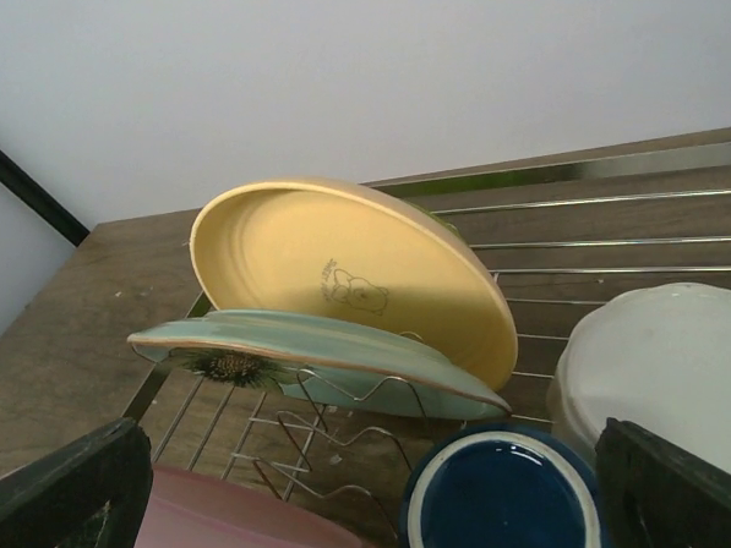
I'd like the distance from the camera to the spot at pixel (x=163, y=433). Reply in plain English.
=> Measured from the camera, the spot at pixel (x=163, y=433) is 439 mm away.
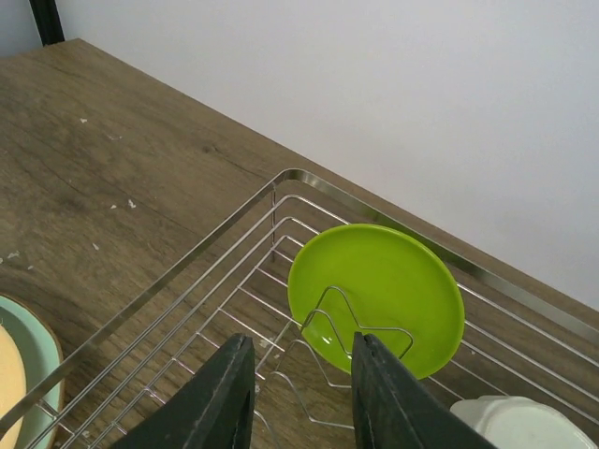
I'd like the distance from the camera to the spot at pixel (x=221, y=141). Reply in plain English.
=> Measured from the camera, the spot at pixel (x=221, y=141) is 552 mm away.
